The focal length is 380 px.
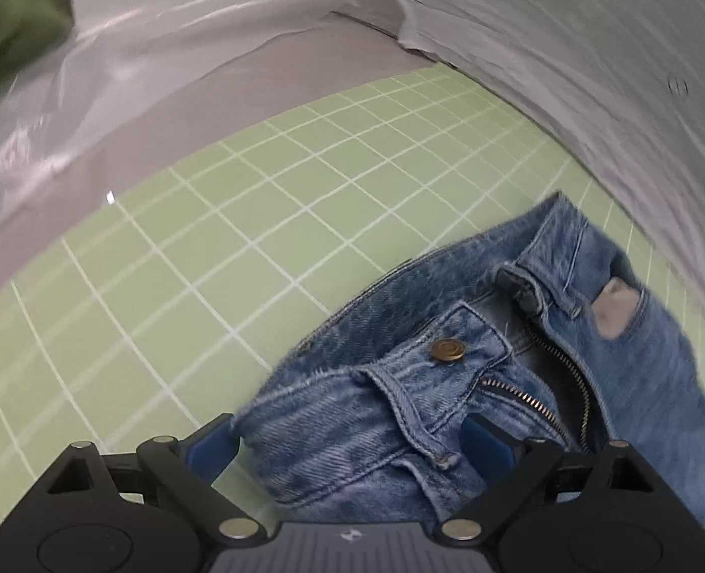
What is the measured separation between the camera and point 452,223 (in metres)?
0.272

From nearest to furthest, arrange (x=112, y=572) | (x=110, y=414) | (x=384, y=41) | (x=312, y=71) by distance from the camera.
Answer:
(x=112, y=572) → (x=110, y=414) → (x=312, y=71) → (x=384, y=41)

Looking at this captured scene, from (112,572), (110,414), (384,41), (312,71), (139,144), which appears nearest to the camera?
(112,572)

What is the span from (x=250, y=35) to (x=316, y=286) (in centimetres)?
36.3

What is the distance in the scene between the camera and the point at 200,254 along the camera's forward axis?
0.218 m

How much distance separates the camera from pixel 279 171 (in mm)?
264

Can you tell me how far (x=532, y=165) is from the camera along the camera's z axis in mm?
345

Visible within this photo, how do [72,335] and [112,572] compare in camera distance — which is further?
[72,335]

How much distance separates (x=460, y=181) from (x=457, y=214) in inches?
1.65

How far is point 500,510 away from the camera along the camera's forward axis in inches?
2.34

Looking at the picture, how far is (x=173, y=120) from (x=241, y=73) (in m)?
0.101

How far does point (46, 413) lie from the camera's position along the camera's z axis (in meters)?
0.146

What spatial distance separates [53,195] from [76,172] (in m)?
0.028

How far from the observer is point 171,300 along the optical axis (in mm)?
200

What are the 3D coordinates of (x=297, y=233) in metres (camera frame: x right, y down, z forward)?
(-0.035, -0.034, 0.239)

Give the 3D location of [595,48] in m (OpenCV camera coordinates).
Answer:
(0.292, -0.302, 0.320)

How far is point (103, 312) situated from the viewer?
0.186 metres

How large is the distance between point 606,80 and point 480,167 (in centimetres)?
25.1

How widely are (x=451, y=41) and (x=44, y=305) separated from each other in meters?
0.537

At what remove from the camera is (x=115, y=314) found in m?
0.187

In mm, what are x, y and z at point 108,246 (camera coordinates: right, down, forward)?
(-158, -30, 208)

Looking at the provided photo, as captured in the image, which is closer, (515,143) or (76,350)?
(76,350)

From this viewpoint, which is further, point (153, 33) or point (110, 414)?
point (153, 33)
